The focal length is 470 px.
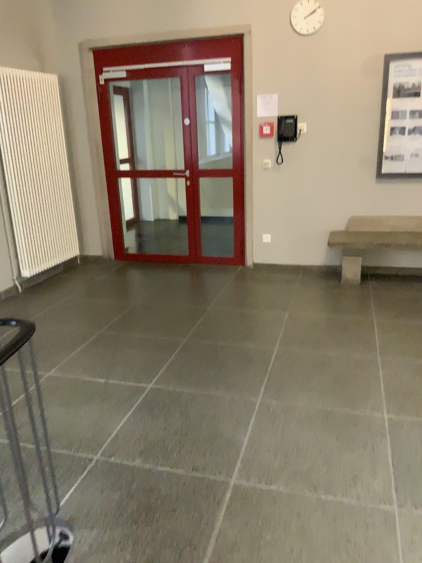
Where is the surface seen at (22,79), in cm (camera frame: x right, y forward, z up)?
(-182, 453, 189)

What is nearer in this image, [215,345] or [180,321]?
[215,345]

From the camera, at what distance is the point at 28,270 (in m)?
4.82

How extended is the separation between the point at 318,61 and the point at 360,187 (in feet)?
4.18

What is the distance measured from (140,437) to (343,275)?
284 centimetres

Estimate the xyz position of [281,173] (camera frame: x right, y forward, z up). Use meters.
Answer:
(0.75, 4.91, 1.06)

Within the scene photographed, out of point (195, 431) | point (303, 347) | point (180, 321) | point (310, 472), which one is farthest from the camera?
point (180, 321)

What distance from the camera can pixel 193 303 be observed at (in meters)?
4.31

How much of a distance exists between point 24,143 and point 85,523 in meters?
3.82

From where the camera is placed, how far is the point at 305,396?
2750 mm

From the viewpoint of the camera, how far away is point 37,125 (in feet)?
15.9

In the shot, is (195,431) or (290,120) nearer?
(195,431)

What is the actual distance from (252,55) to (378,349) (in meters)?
3.11

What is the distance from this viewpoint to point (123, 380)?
9.82ft

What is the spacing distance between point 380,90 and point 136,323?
313cm

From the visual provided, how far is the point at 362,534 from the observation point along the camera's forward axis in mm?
1812

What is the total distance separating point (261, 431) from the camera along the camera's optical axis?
2445 millimetres

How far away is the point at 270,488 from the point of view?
2.05 m

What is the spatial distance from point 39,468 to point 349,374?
1.90 m

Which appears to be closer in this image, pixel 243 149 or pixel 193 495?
pixel 193 495

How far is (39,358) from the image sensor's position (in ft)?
10.8

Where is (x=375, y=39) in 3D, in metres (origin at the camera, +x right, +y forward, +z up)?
(1.53, 4.32, 2.17)

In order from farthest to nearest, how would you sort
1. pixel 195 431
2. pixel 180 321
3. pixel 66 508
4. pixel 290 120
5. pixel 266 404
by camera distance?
pixel 290 120, pixel 180 321, pixel 266 404, pixel 195 431, pixel 66 508
